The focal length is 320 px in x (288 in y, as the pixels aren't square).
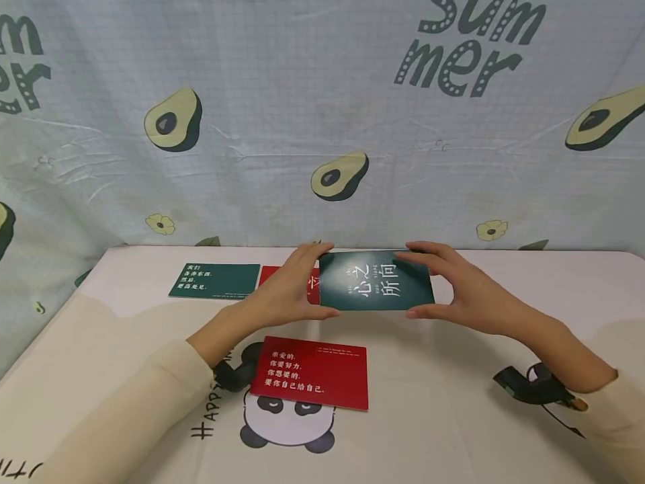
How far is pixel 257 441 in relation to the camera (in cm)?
34.7

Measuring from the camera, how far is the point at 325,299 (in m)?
0.429

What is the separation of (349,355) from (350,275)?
120mm

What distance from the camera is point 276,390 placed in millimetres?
393

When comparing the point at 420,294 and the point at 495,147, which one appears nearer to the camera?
the point at 420,294

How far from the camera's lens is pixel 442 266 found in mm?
407

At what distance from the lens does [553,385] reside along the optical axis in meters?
0.355

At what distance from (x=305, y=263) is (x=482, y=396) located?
27.8 centimetres

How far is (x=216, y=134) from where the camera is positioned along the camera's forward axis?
0.479 metres

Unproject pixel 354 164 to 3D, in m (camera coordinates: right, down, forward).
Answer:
(0.050, -0.138, 0.528)

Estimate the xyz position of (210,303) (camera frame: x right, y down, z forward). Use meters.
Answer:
(-0.177, 0.109, 0.493)

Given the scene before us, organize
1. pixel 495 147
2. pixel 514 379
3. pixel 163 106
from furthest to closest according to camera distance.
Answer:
pixel 495 147 > pixel 163 106 > pixel 514 379

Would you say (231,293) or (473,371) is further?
(231,293)

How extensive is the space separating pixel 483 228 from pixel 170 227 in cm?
57.6

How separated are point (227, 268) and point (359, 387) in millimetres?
310

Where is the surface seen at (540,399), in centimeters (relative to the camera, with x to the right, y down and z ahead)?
(22.4, 18.1, 36.3)

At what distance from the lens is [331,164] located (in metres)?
0.531

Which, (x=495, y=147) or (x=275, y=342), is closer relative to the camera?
(x=275, y=342)

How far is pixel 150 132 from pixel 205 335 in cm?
34.4

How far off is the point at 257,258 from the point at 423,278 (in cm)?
29.5

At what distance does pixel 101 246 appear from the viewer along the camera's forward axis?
570mm

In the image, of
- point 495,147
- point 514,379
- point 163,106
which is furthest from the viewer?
point 495,147

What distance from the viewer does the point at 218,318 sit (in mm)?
355
